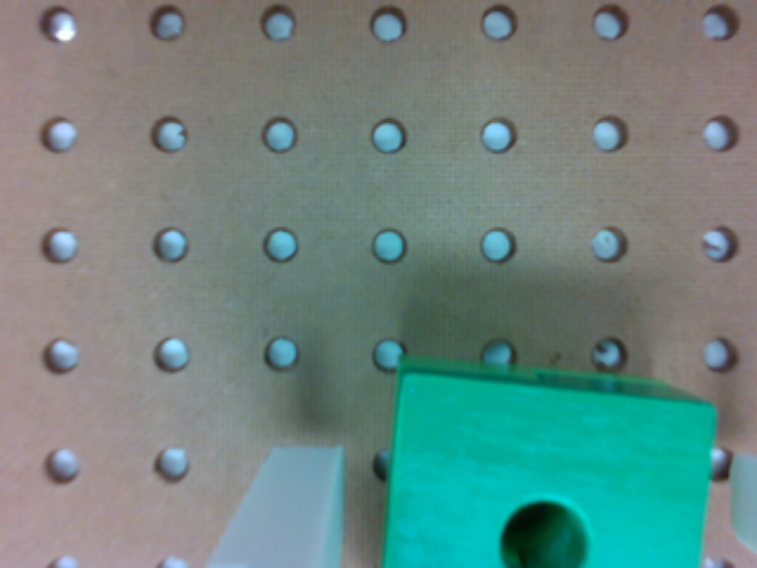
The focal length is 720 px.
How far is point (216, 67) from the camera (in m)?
0.167
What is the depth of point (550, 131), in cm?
16.7
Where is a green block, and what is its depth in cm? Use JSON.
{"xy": [523, 467], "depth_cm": 13.7}
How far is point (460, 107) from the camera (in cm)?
16.7
